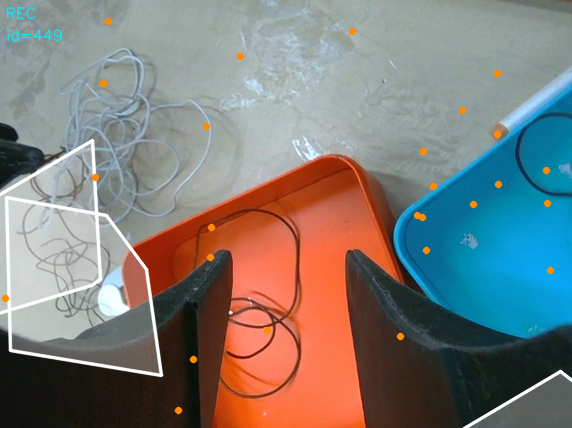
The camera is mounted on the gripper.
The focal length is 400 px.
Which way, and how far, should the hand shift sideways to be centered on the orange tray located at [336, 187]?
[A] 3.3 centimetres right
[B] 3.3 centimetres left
A
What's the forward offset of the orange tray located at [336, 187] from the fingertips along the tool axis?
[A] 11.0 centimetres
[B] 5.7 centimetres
A
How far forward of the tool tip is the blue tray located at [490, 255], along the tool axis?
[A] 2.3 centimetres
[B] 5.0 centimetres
B
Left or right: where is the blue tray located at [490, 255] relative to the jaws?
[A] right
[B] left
A
